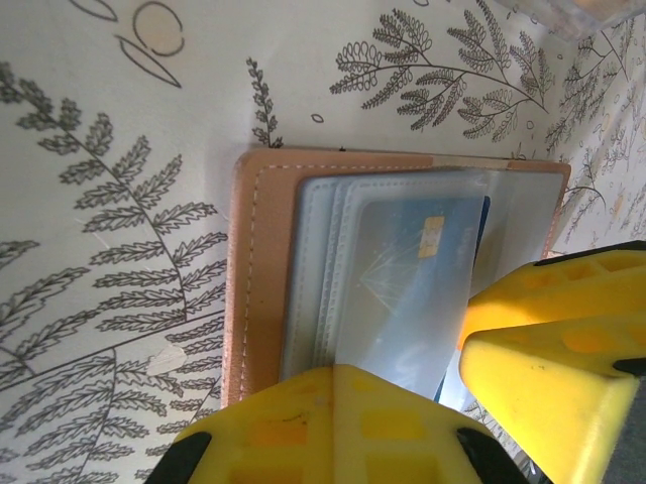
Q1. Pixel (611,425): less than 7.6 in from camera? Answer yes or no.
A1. Yes

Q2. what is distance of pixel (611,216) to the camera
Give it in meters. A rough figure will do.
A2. Around 0.26 m

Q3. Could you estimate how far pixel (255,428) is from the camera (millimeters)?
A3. Around 67 mm

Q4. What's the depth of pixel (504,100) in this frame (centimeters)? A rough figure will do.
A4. Around 13 cm

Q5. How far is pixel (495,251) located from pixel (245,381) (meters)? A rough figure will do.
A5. Around 0.10 m

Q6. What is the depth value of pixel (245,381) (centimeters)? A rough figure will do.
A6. Around 8 cm

